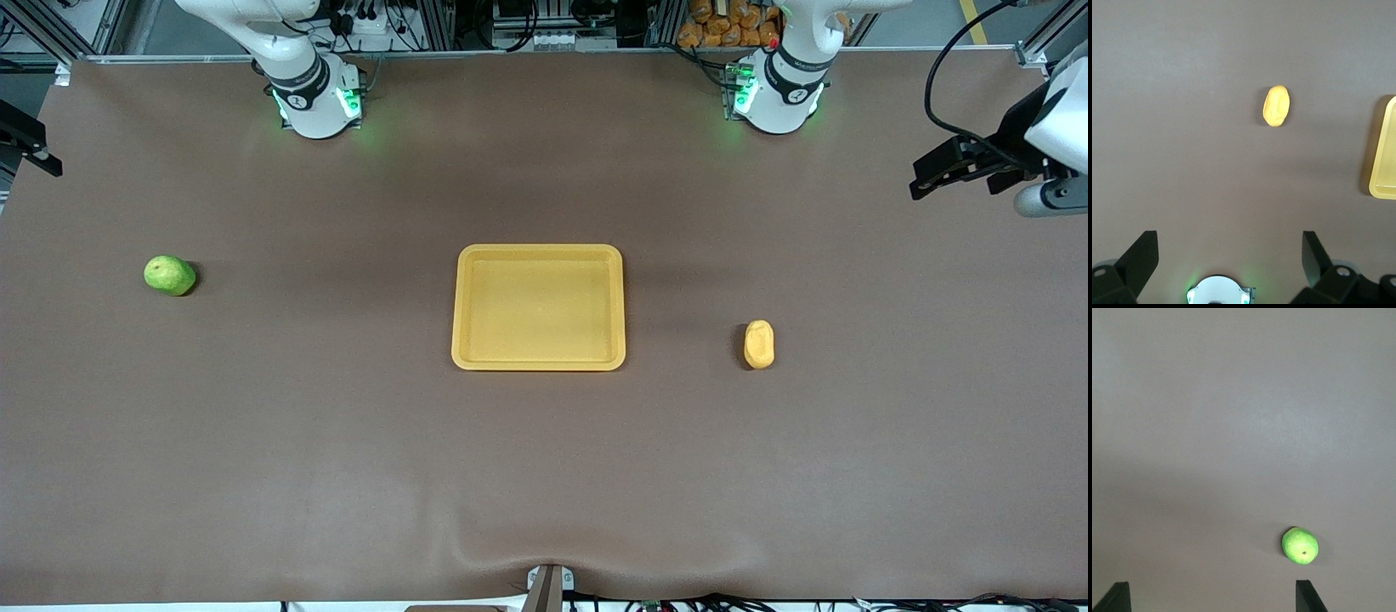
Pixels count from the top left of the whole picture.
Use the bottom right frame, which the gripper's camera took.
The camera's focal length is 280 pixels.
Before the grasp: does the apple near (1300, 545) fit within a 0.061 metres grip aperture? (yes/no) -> no
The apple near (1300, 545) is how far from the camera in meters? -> 0.608 metres
